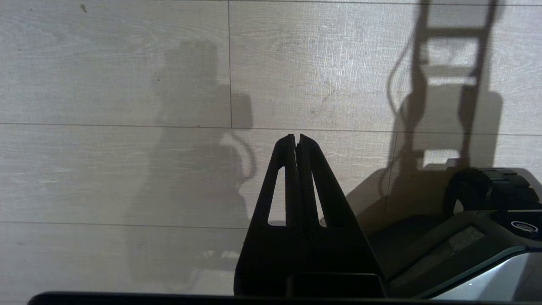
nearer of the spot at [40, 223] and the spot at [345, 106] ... The spot at [345, 106].
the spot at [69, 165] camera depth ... 49.6 centimeters.
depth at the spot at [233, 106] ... 45.9 centimeters.
